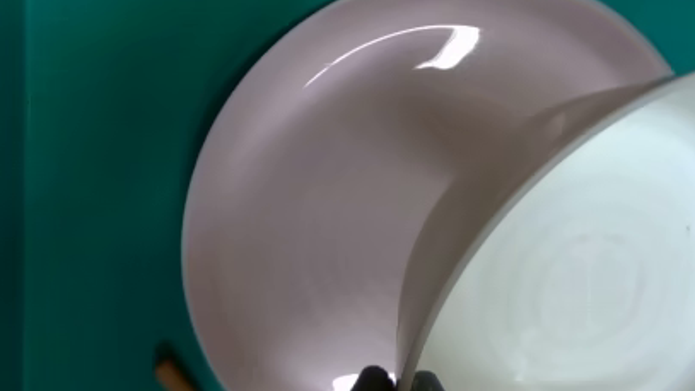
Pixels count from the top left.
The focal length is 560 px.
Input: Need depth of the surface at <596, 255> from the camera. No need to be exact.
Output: about 0.12 metres
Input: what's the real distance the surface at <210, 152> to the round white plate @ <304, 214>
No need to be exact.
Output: about 0.04 metres
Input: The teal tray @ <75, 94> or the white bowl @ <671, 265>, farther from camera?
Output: the teal tray
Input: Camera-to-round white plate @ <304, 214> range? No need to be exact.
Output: about 0.20 metres
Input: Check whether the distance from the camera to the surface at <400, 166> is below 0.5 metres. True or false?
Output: true
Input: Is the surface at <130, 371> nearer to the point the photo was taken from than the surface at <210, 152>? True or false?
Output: false
